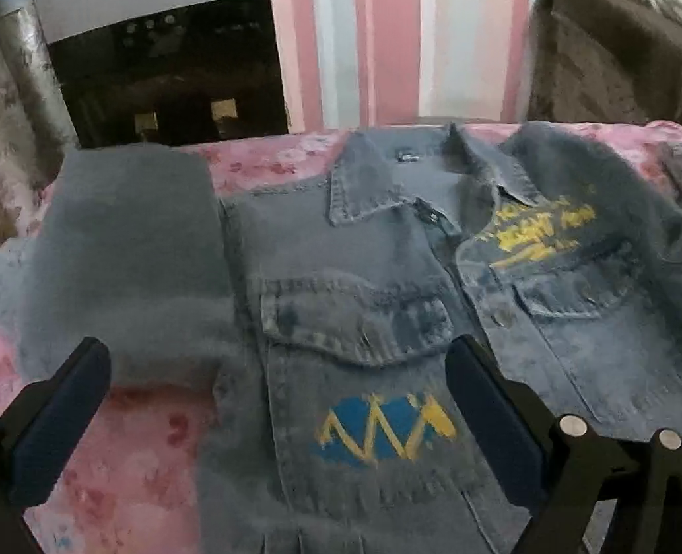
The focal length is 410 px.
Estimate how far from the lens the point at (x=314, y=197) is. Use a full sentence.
Measured from the camera, the point at (x=314, y=197) is 0.381 meters away.
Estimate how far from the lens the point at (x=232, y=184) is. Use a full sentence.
Measured from the camera, the point at (x=232, y=184) is 0.419 meters away.
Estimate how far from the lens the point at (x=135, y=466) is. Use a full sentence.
Measured from the camera, the point at (x=135, y=466) is 0.213 meters away.
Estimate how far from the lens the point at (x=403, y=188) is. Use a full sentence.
Measured from the camera, the point at (x=403, y=188) is 0.358 meters away.
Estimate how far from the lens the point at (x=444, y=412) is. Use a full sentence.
Measured from the camera, the point at (x=444, y=412) is 0.239 meters away.
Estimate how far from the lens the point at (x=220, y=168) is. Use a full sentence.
Measured from the camera, the point at (x=220, y=168) is 0.444 meters away.
